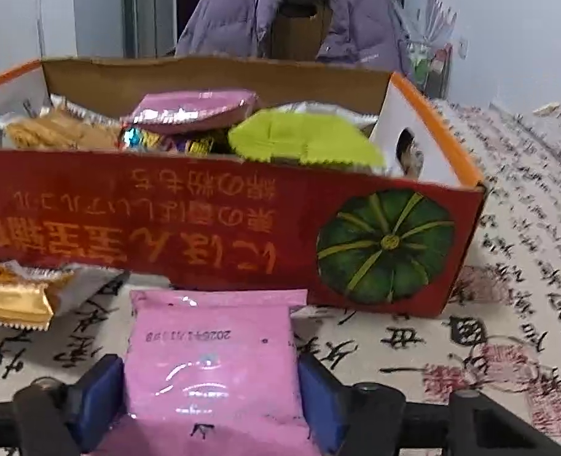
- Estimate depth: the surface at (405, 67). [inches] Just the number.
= 43.9
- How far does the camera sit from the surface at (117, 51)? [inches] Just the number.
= 123.9
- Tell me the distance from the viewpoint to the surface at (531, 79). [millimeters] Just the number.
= 1128
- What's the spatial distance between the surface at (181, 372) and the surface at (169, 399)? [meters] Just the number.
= 0.010
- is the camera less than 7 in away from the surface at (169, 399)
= yep
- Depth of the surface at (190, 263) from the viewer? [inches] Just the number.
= 8.1
